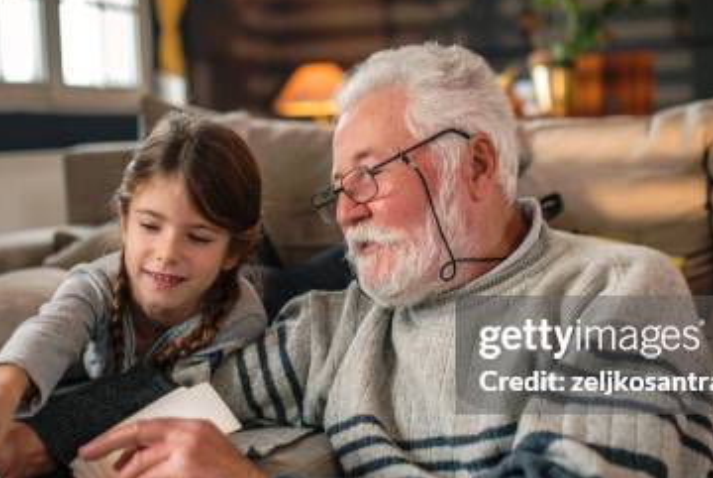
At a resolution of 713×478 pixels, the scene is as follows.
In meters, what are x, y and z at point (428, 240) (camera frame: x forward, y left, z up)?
(1.50, -0.09, 0.00)

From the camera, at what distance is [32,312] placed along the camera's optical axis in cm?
218

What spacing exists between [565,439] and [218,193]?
0.72 metres

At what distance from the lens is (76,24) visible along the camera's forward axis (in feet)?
16.8

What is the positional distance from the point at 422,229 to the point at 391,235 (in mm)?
41

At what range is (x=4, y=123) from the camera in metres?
4.46

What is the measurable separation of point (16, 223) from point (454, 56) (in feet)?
9.75

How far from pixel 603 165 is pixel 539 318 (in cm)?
129

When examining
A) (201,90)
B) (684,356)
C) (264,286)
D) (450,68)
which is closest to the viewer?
(684,356)

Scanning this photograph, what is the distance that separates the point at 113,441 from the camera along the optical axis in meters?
1.30

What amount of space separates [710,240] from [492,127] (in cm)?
124

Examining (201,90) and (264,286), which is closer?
(264,286)

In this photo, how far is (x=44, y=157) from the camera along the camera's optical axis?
4.33m

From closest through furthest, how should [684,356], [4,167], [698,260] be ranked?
[684,356], [698,260], [4,167]

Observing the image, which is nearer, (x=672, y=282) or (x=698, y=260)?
(x=672, y=282)

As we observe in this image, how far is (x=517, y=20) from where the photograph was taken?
699 cm

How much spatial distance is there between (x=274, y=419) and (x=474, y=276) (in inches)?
13.5

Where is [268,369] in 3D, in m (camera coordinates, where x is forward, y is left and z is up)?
(1.62, 0.12, -0.18)

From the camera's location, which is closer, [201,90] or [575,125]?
[575,125]

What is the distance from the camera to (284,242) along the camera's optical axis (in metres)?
2.63

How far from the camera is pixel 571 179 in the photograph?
2625mm

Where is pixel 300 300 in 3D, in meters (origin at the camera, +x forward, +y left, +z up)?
(1.68, 0.08, -0.09)

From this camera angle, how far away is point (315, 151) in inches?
105
